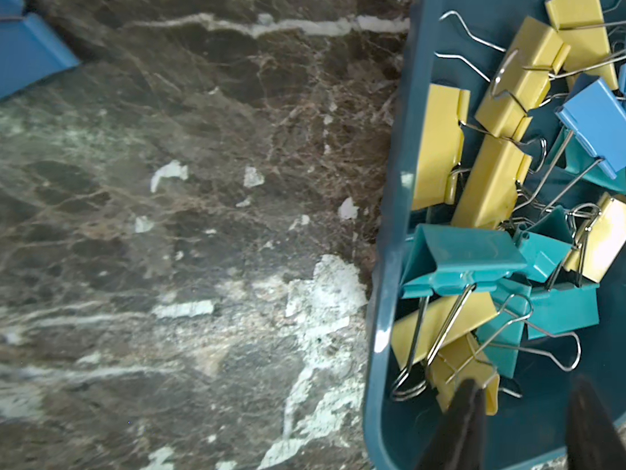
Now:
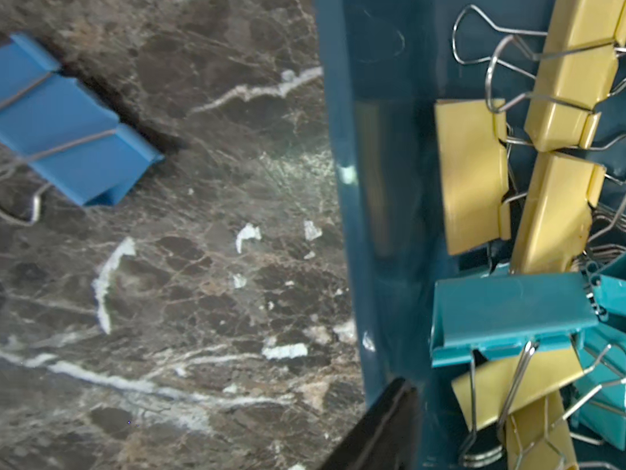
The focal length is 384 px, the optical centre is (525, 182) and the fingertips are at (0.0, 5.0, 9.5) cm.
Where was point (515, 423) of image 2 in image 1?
[442, 356]
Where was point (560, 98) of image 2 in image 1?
[517, 99]
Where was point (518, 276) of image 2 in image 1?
[472, 228]
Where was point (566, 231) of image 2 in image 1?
[501, 201]
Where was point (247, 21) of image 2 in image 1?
out of view
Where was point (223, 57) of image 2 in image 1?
out of view
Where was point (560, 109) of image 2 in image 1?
[515, 108]
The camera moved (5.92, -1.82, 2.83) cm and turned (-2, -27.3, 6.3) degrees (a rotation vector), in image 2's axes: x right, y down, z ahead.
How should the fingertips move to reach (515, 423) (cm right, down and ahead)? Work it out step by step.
In image 1: (442, 356)
Lens distortion: small
With the camera's turn undone = (442, 356) rotated by (2, 27.3, -6.3) degrees = (648, 342)
Disparity in x = 648 - 515 = 133 px
Pixels from centre = 648 - 525 = 123 px
Depth = (focal length × move right - pixels from centre × move ahead) / disparity = (384 × 5.92 - 123 × 2.83) / 133 = (2273.28 - 348.09) / 133 = 1925.19 / 133 = 14.5 cm
Right of the camera ≈ -0.4 cm
Down from the camera ≈ 8.6 cm
Offset = (right, down, depth) - fingertips = (-0.4, 8.6, 14.5) - (0.0, 5.0, 9.5) = (-0.4, 3.6, 5.0) cm
Would the fingertips close on that exact spot? no
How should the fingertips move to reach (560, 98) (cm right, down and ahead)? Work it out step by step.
In image 1: (517, 99)
Lens distortion: small
With the camera's turn undone = (517, 99) rotated by (2, 27.3, -6.3) degrees = (702, 65)
Disparity in x = 702 - 560 = 142 px
Pixels from centre = 702 - 525 = 177 px
Depth = (focal length × move right - pixels from centre × move ahead) / disparity = (384 × 5.92 - 177 × 2.83) / 142 = (2273.28 - 500.91) / 142 = 1772.37 / 142 = 12.5 cm
Right of the camera = (x - centre x) × depth / focal length = (560 - 525) × 12.5 / 384 = 1.1 cm
Down from the camera = (y - centre y) × depth / focal length = (98 - 182) × 12.5 / 384 = -2.7 cm
Offset = (right, down, depth) - fingertips = (1.1, -2.7, 12.5) - (0.0, 5.0, 9.5) = (1.1, -7.7, 3.0) cm
Would the fingertips close on that exact spot? no
